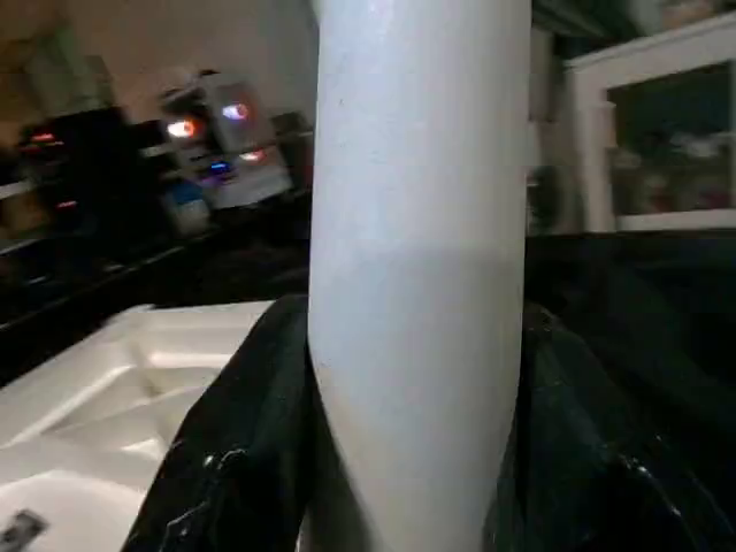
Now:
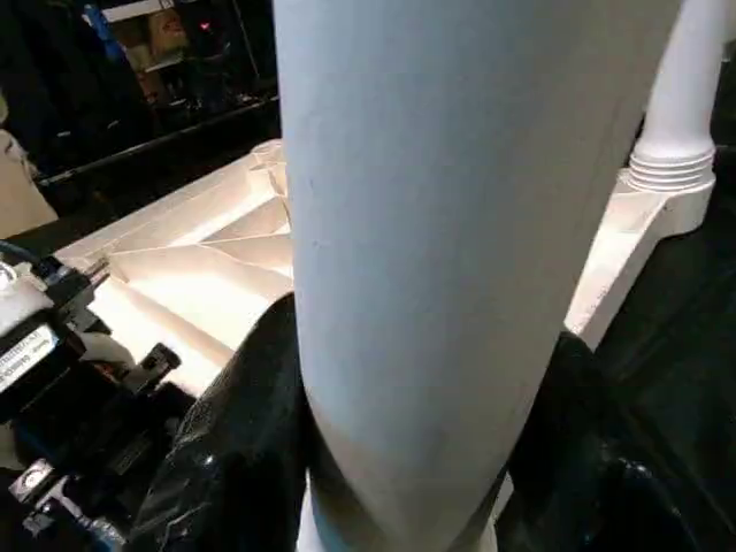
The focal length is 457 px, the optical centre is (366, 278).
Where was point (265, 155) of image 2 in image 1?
[122, 322]
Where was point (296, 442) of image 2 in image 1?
on the gripper
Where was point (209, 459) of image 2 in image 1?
on the gripper
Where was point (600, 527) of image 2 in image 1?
on the gripper
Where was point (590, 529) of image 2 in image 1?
on the gripper
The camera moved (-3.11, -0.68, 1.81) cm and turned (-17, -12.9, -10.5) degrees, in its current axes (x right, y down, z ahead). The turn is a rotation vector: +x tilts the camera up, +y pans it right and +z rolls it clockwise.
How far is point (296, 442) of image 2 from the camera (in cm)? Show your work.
Same point in image 1: it moves with the camera, so can't triangulate
Estimated depth ~ 6.8 cm
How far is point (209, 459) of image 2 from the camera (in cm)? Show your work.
Same point in image 1: it moves with the camera, so can't triangulate
Estimated depth ~ 5.7 cm
